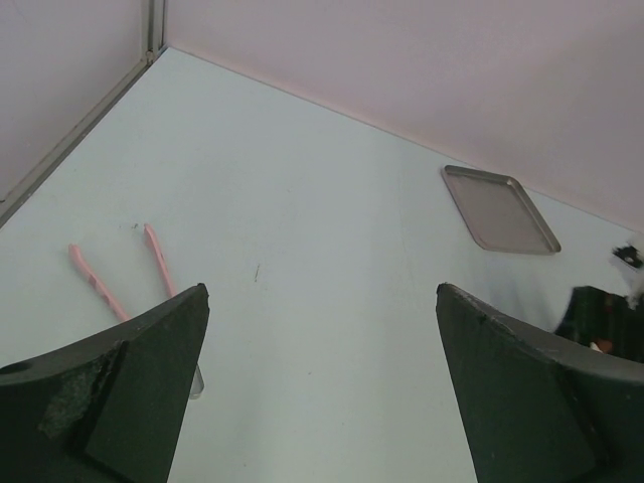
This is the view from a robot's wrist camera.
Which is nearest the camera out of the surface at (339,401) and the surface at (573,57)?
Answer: The surface at (339,401)
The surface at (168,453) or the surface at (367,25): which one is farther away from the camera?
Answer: The surface at (367,25)
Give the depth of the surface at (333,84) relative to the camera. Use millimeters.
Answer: Around 696 millimetres
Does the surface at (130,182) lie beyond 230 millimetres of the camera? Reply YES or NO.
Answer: YES
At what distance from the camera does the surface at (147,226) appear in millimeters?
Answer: Around 418 millimetres
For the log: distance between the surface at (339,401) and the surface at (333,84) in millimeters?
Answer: Around 539 millimetres
